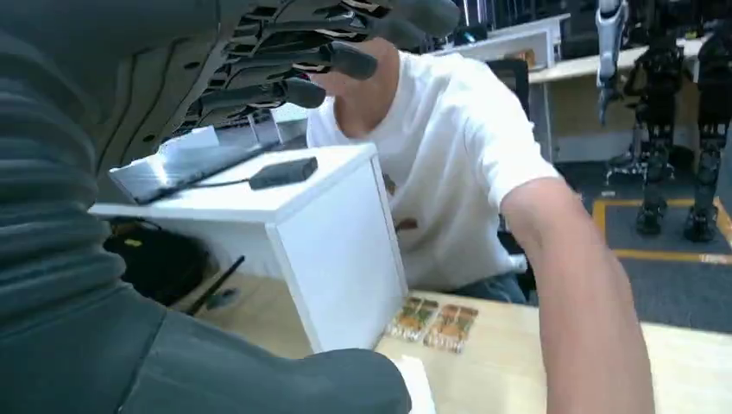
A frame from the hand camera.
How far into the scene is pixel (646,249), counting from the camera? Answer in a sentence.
It's 1.7 metres away.
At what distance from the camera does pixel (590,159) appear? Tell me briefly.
Roughly 2.7 metres from the viewpoint.
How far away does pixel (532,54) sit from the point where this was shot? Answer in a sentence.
I'd estimate 2.4 metres.
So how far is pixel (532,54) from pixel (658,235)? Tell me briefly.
1.3 metres
